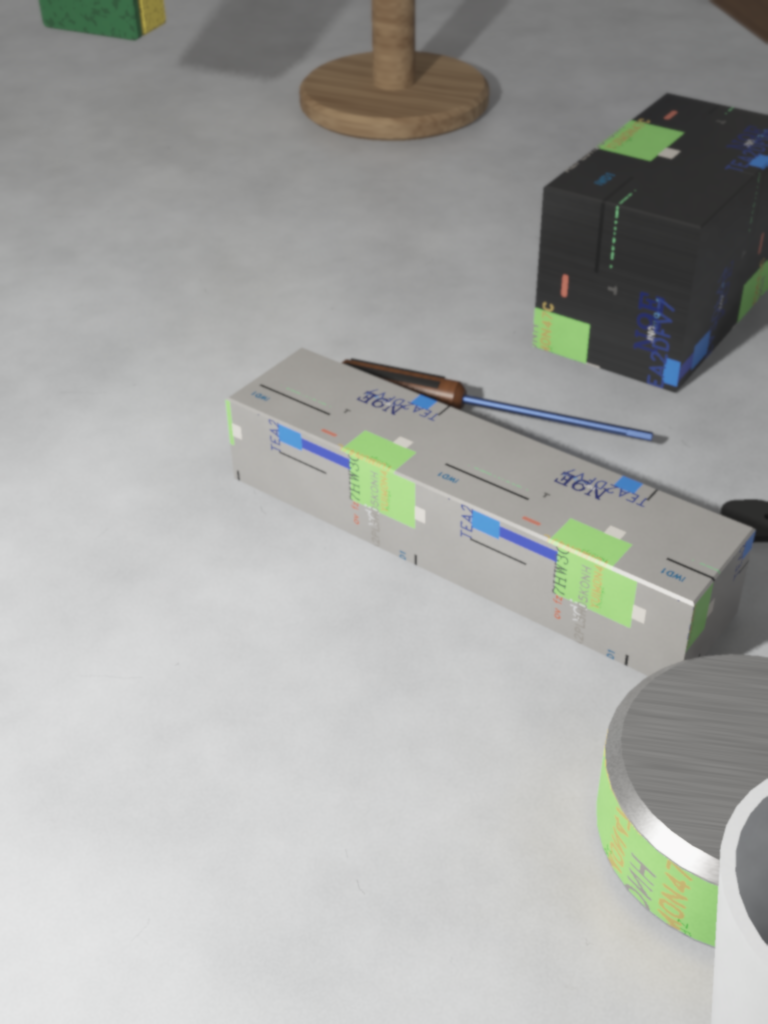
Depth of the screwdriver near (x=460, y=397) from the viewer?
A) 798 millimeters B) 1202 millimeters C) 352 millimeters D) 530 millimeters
D) 530 millimeters
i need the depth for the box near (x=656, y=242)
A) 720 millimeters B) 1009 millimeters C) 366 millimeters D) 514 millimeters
D) 514 millimeters
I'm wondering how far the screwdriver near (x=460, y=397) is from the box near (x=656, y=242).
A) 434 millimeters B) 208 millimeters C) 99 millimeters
C) 99 millimeters
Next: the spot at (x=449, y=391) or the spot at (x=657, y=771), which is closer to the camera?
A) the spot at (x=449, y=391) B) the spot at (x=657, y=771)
B) the spot at (x=657, y=771)
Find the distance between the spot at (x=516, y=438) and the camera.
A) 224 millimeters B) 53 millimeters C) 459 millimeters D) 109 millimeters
C) 459 millimeters
